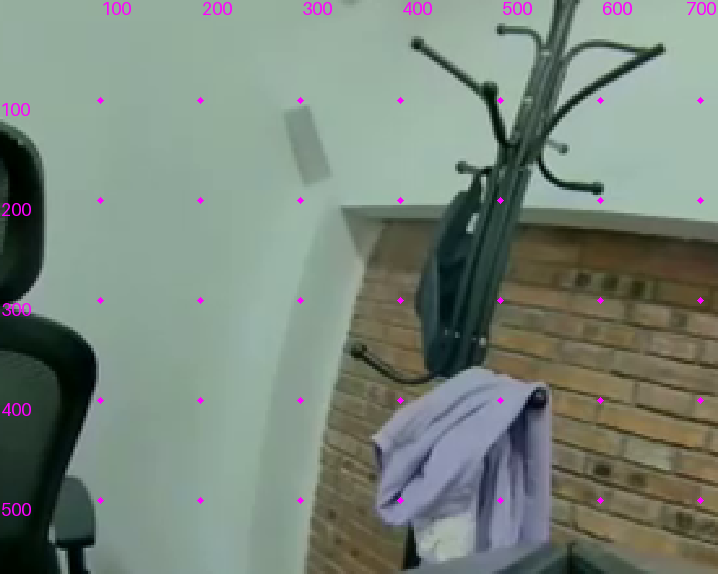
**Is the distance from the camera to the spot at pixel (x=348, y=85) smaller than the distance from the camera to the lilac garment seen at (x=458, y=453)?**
Nope

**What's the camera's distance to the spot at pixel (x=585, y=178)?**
72.4 cm, roughly.

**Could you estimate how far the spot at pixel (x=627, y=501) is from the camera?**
57.9 cm.

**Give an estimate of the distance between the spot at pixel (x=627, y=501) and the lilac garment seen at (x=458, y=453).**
Roughly 53.4 cm in a straight line.

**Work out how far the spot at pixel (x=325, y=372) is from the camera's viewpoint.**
It's roughly 130.7 cm from the lens.

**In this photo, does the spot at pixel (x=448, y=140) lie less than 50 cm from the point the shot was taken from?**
Nope

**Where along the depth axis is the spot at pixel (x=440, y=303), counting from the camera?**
Somewhere near 51.0 cm.

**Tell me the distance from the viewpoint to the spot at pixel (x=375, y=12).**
Maybe 138.8 cm.

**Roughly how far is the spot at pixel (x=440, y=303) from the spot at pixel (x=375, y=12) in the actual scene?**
approx 133.4 cm

